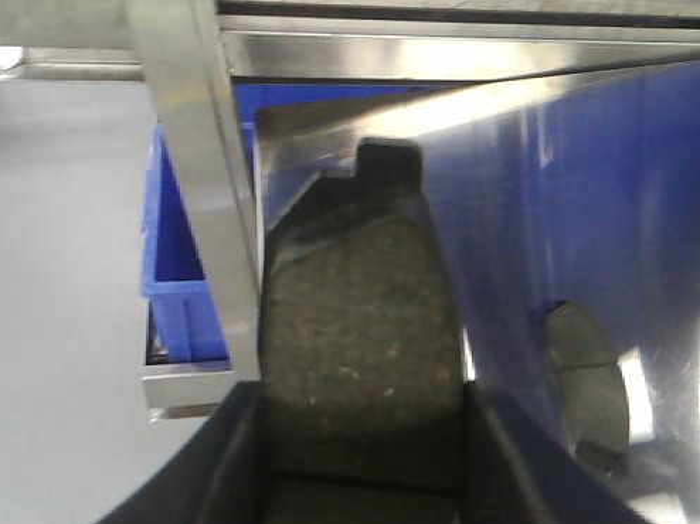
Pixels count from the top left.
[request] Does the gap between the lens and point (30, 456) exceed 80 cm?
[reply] Yes.
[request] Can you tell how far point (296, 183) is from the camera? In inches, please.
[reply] 20.6
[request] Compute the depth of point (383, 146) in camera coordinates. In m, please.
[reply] 0.125
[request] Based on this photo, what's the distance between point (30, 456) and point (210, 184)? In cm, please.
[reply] 85.6
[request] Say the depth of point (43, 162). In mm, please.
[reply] 1883
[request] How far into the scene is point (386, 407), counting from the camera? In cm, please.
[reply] 11.1
